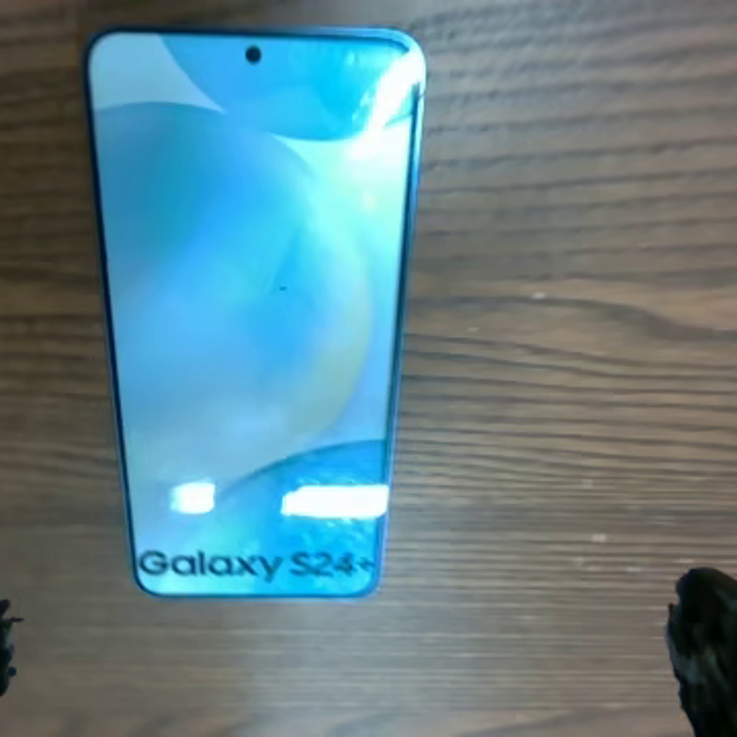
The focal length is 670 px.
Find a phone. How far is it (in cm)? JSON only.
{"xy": [258, 121], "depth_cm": 15.1}
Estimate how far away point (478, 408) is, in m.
0.195
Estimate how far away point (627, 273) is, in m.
0.180
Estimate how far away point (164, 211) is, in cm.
15.8
